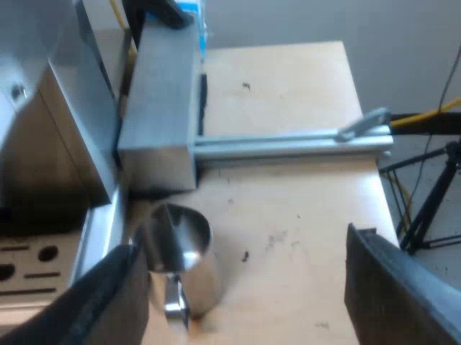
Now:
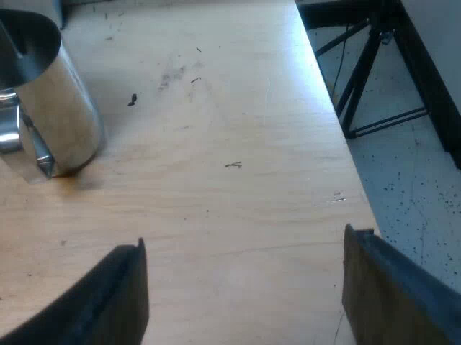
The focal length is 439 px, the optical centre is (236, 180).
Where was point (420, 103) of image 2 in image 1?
out of view
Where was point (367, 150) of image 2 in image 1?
[442, 263]
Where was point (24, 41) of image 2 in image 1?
[181, 222]
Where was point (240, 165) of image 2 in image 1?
[325, 326]
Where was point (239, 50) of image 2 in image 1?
[330, 220]
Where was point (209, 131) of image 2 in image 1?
[303, 292]
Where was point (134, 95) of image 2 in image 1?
[246, 252]
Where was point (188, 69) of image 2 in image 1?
[289, 233]
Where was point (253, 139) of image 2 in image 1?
[338, 304]
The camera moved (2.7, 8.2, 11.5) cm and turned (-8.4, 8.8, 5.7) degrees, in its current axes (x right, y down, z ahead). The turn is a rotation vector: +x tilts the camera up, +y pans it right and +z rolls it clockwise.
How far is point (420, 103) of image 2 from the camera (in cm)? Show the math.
In image 1: out of view, so can't triangulate
Estimated depth ~ 137.8 cm
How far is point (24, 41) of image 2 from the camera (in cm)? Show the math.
In image 1: (181, 222)
Lens distortion: small
Without the rotation = (181, 222) rotated by (8.4, -8.8, -5.7) degrees = (112, 167)
Shift in y = 167 - 41 = 126 px
Pixels from centre = 167 - 180 = -13 px
Depth = (focal length * move down - pixels from centre * move ahead) / shift = (439 * 8.2 - (-13) * 11.5) / 126 = (3599.8 - (-149.5)) / 126 = 3749.3 / 126 = 29.8 cm
